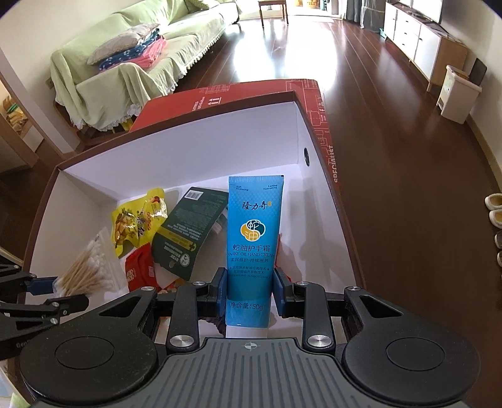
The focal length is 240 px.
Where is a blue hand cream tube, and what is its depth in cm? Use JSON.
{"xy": [254, 231], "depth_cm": 14.3}
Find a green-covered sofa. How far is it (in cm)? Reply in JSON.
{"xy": [126, 63], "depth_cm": 92.4}
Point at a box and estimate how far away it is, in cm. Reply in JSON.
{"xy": [189, 150], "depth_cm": 25.9}
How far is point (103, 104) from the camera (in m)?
1.131
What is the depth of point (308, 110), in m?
0.354
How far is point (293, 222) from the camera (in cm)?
26.3
